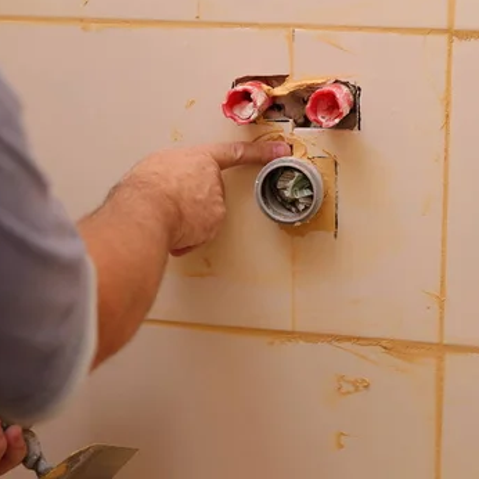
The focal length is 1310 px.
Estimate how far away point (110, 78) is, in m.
1.259
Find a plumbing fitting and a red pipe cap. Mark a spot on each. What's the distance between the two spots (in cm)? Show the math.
Plumbing fitting: pixel (290, 190), depth ≈ 122.8 cm
Red pipe cap: pixel (245, 103), depth ≈ 121.1 cm
Offset across the image ≈ 9.0 cm
Depth offset = 122.8 - 121.1 = 1.7 cm
Distance = √(offset across the image² + depth offset²) = √(9.0² + 1.7²) = 9.2 cm
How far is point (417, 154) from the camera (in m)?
1.207
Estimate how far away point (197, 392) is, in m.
1.312
